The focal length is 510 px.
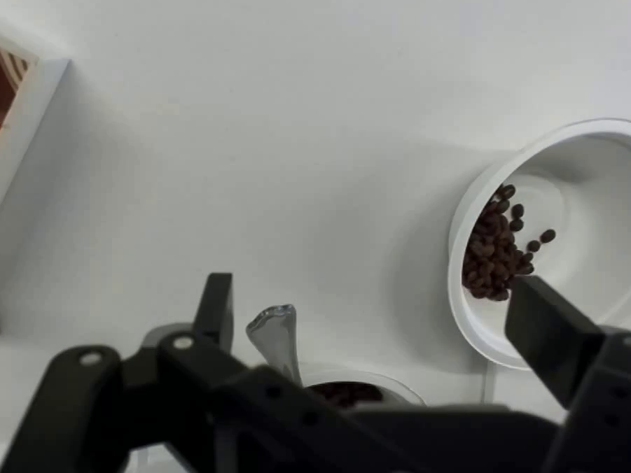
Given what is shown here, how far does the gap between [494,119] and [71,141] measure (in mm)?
246

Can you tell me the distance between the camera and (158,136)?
27.1 centimetres

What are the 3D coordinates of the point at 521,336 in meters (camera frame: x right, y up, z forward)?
(0.061, -0.030, 0.158)

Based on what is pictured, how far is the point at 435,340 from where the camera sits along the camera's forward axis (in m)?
0.370

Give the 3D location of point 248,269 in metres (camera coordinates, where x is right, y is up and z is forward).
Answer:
(-0.041, -0.020, 0.312)

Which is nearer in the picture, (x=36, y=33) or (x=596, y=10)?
(x=36, y=33)

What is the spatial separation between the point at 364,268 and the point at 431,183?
2.66 inches

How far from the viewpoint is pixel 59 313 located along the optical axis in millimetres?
288

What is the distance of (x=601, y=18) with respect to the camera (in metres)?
0.320

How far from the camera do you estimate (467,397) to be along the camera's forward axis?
39.7 centimetres

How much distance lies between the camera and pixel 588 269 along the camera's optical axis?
362 mm

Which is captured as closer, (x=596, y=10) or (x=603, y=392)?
(x=603, y=392)

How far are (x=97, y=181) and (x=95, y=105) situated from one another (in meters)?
0.040

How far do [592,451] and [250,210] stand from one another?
0.786 feet

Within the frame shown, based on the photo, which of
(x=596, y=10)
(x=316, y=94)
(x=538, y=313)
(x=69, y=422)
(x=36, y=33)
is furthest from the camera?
(x=596, y=10)

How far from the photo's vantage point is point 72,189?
0.880 feet

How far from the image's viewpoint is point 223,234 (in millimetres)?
300

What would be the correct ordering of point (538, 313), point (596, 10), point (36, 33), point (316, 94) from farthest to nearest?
point (596, 10)
point (316, 94)
point (36, 33)
point (538, 313)

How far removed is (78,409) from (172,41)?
8.52 inches

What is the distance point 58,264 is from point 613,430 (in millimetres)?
273

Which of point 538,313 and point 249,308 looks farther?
point 249,308

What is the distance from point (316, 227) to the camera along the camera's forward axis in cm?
31.5

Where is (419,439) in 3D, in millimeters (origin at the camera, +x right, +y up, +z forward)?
(18, -35, 89)
